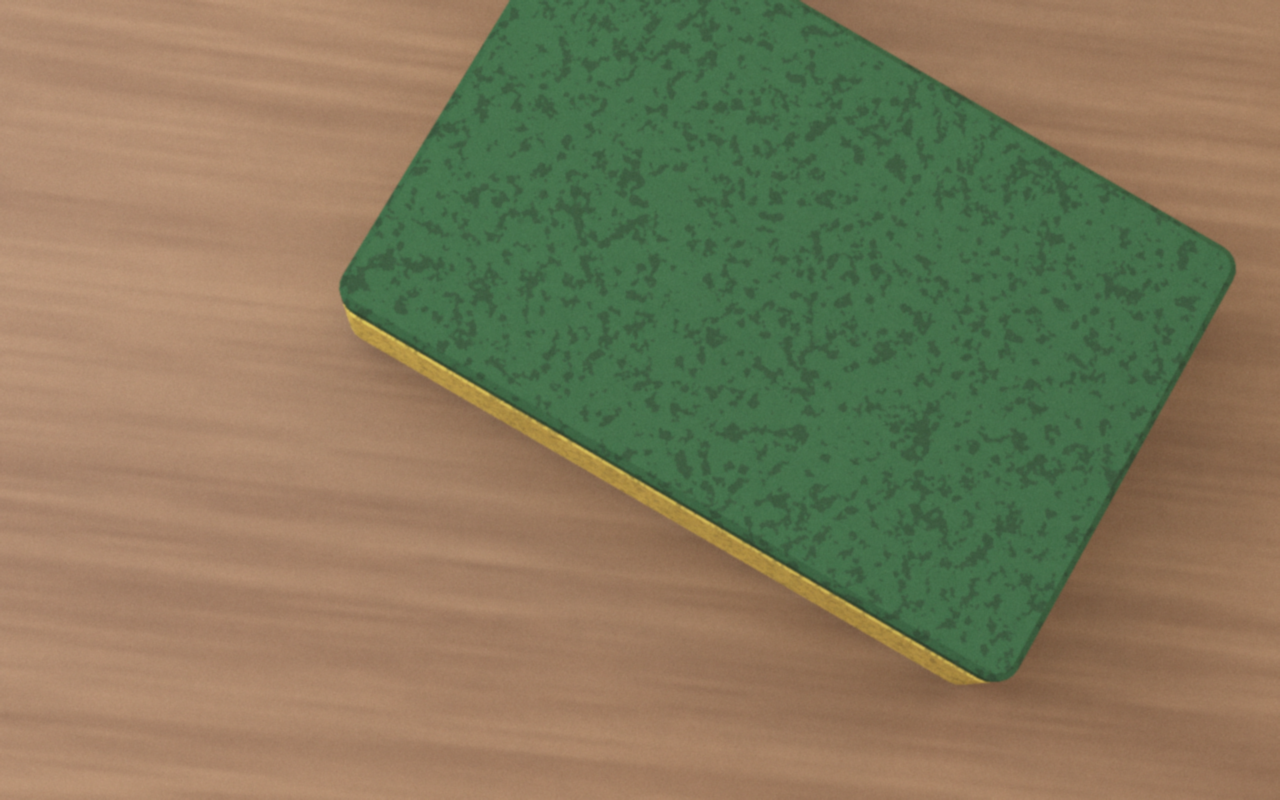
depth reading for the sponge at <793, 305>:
330 mm
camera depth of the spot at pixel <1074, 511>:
329 mm
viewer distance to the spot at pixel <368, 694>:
349 mm
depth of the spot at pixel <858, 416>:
329 mm
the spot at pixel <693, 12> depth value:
334 mm
